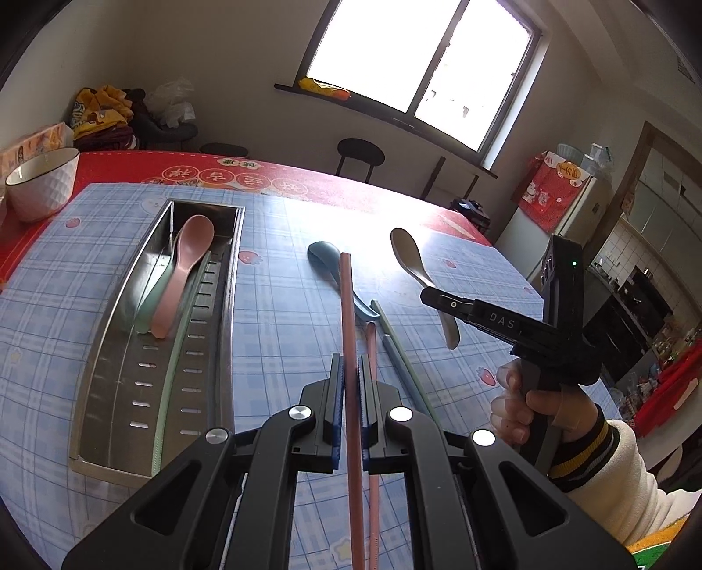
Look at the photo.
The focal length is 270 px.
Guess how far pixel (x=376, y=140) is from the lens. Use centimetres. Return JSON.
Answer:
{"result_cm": 126.8}
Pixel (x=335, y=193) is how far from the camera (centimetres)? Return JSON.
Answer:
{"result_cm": 53.7}
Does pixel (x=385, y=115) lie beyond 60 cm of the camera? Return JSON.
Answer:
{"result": true}
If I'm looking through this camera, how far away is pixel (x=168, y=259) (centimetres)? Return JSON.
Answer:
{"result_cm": 23.4}
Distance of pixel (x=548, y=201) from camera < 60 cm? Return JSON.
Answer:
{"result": false}
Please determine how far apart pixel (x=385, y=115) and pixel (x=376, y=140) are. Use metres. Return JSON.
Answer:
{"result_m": 0.153}
